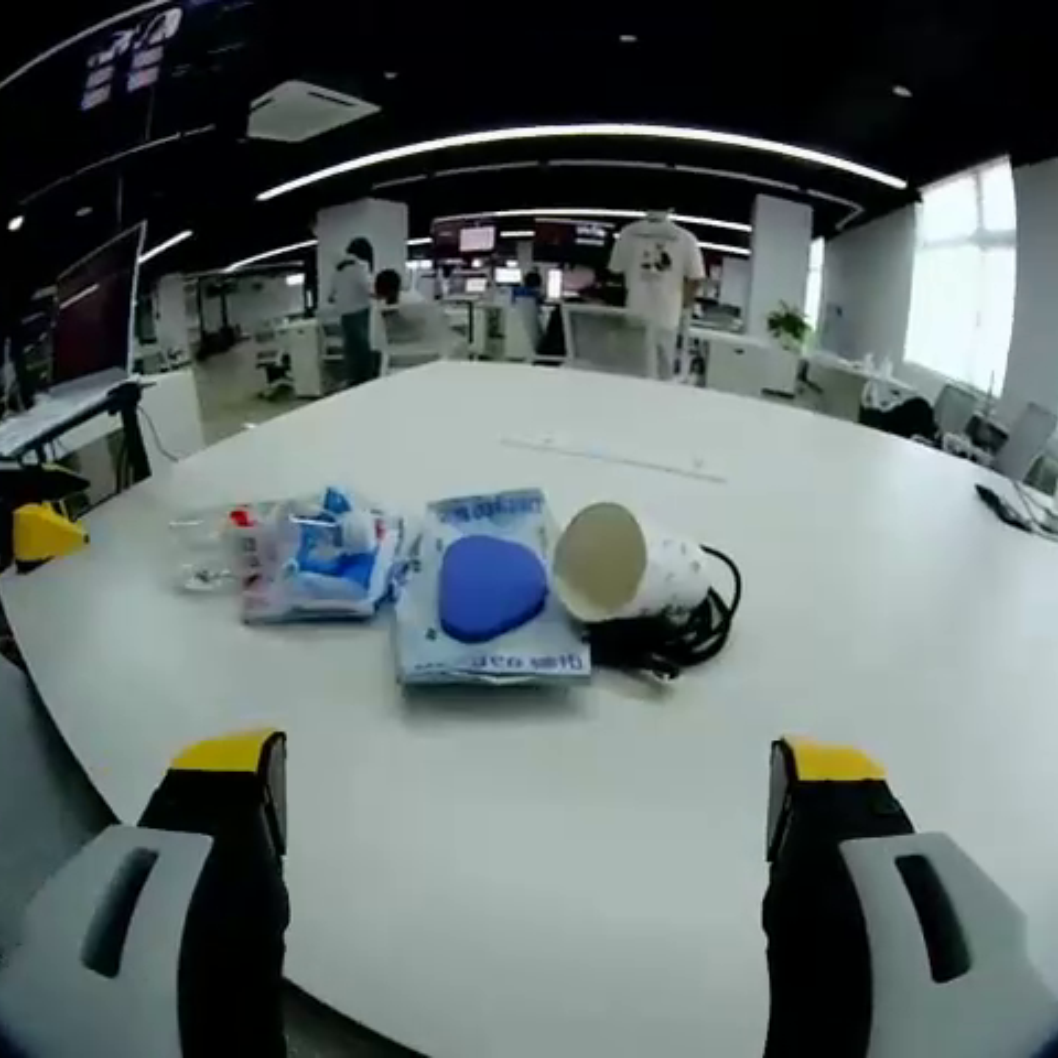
Input: Grasp planning: width of the paper cup at (620, 567)? Use metres. Tell me briefly.
Output: The paper cup at (620, 567) has a width of 0.061 m.
Input: The paper cup at (620, 567) length? Use metres. Tell me briefly.
Output: The object referred to as the paper cup at (620, 567) is roughly 0.094 m long.
Input: How far away does the paper cup at (620, 567) sit from the point where this was shot? Use metres. Tell me briefly.
Output: The paper cup at (620, 567) has a depth from the camera of 0.248 m.
